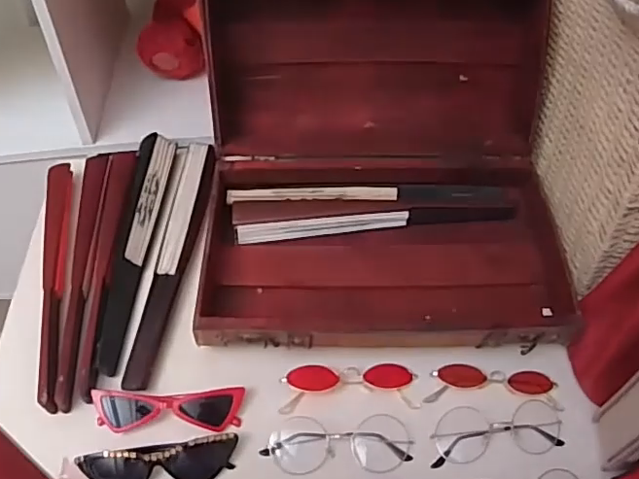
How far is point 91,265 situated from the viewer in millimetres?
594

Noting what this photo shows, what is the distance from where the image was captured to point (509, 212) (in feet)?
2.220

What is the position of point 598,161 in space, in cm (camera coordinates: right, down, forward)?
(28.9, -7.3, 55.5)

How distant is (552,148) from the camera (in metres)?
0.664

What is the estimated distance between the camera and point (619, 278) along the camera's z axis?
49.0cm

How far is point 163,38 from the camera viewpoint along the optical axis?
775mm

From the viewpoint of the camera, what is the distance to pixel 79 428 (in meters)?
0.500

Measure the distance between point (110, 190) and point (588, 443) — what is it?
0.588 meters

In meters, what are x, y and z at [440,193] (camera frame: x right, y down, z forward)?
(0.141, -0.051, 0.676)

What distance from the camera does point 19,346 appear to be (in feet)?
1.791

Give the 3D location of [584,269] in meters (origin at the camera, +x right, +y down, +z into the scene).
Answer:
(0.296, 0.034, 0.609)

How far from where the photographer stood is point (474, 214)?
26.57 inches

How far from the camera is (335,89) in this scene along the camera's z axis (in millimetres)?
697
